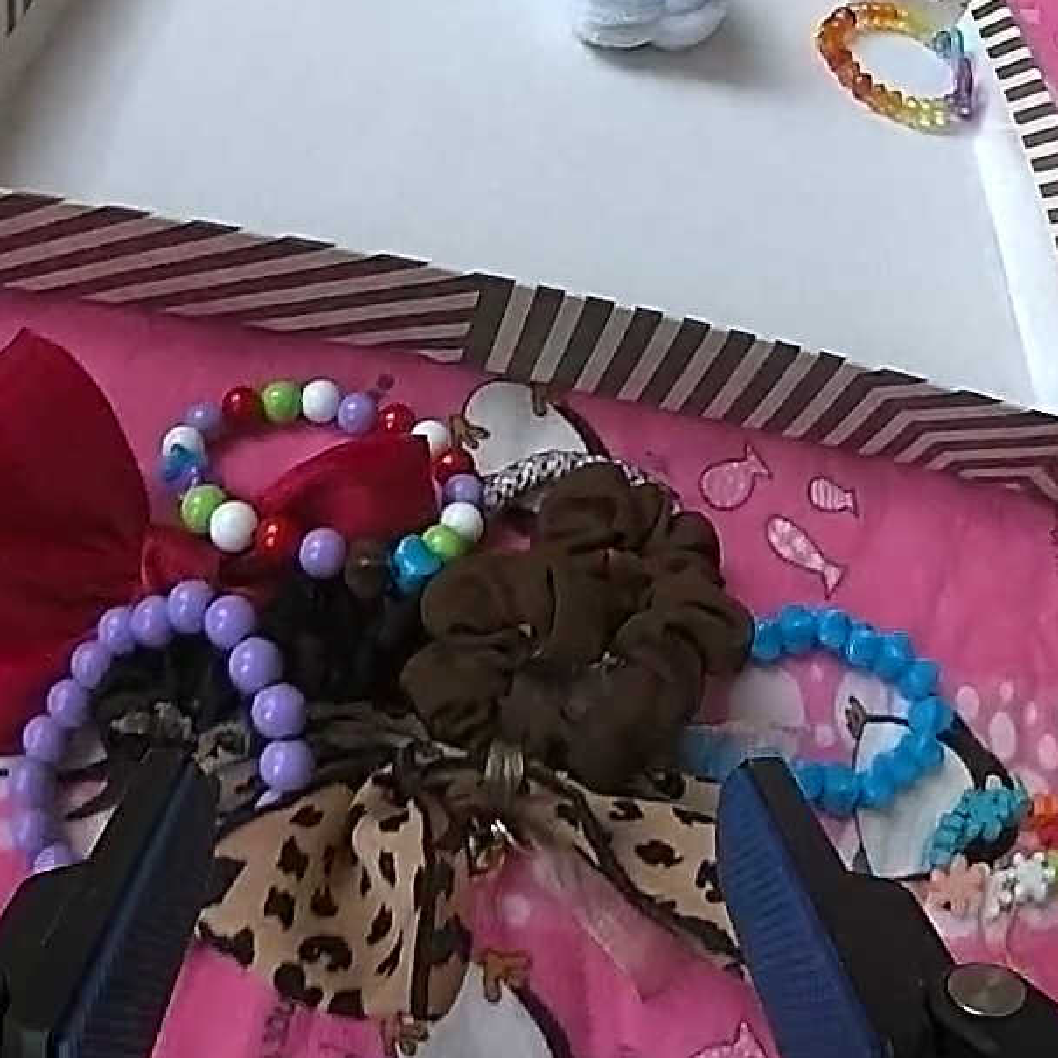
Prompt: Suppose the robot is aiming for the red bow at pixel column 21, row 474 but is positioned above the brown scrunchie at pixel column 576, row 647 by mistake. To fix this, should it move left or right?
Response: left

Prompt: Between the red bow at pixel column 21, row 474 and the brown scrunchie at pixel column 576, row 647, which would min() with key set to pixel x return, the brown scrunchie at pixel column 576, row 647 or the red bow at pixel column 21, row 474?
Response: the red bow

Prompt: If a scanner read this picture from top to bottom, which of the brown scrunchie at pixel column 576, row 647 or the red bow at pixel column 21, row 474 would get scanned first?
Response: the red bow

